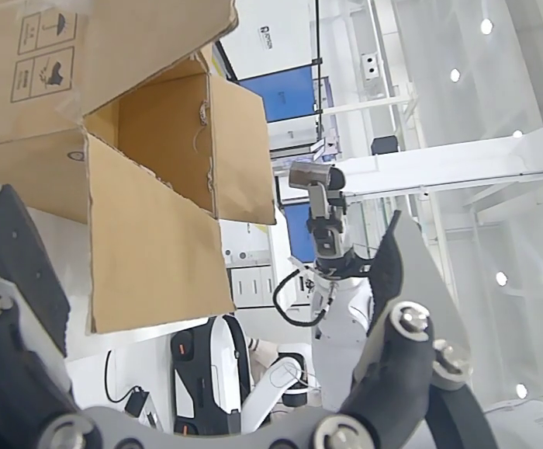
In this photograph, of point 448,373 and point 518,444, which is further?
point 518,444

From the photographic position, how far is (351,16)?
592.8 cm

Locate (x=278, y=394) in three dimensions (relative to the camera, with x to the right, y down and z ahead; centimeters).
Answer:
(3.6, 92.7, 211.8)

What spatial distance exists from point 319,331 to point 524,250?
19.827ft

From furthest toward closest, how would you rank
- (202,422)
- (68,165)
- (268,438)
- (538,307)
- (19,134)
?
(538,307) → (202,422) → (68,165) → (19,134) → (268,438)

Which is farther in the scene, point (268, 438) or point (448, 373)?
point (448, 373)

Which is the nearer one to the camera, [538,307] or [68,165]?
[68,165]

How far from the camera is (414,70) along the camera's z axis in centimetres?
620.2

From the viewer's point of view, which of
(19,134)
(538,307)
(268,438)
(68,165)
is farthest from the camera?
(538,307)

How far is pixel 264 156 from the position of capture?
2.059ft

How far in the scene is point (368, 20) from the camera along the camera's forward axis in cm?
600.9

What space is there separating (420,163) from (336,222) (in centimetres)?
535.1

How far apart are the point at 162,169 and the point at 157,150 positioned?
0.033 metres

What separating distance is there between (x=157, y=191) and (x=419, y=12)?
7.244 m

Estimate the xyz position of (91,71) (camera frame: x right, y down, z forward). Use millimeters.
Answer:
(-110, -94, 208)

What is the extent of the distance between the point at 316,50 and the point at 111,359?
3581 mm

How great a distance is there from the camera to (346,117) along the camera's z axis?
20.909 feet

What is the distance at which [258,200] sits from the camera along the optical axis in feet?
1.941

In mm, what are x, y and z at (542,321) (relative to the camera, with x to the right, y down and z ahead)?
(3575, 1282, 5468)

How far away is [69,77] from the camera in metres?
0.214

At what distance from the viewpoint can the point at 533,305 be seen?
5.610 m

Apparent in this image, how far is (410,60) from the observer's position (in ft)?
20.313

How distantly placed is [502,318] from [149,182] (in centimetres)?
688.4
